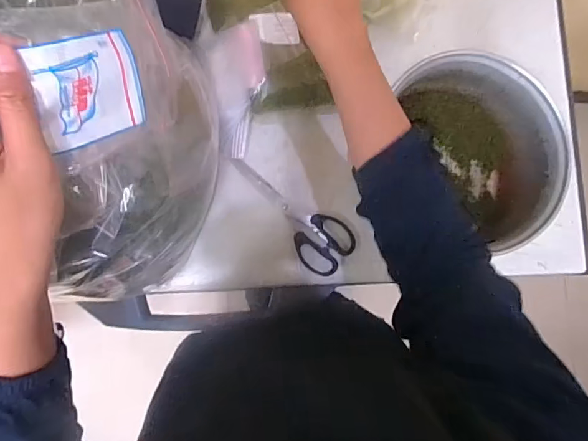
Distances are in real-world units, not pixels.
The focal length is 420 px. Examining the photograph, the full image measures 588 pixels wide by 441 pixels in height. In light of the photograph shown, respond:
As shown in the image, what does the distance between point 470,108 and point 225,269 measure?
1.314 feet

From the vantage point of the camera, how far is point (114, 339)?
0.593 metres

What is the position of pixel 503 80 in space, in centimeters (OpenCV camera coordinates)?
(25.5, -17.1, 51.1)

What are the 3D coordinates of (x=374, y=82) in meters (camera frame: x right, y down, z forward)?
(0.064, -0.110, 0.337)

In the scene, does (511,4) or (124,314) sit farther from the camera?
(511,4)

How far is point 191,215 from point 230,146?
5.02 inches

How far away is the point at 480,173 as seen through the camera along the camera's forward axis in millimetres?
610

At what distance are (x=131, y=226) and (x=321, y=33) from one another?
0.733 ft

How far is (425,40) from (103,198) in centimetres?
53.0

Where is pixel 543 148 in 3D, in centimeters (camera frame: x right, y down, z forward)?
(30.6, -8.8, 51.5)

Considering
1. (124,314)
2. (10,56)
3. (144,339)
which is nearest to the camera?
(10,56)

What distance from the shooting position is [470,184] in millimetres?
610

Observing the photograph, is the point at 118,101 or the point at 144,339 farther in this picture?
the point at 144,339

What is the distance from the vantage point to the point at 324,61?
13.12 inches

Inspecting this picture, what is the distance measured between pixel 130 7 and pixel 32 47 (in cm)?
8.2

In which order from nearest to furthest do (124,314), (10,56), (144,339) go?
(10,56)
(124,314)
(144,339)

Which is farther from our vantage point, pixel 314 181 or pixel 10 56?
pixel 314 181

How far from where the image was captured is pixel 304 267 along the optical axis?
22.28 inches

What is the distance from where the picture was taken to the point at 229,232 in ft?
1.820

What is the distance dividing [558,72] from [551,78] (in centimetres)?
1.5

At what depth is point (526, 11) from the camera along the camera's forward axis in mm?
646

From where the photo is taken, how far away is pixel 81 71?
24.6 cm

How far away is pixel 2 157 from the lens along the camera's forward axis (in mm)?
222
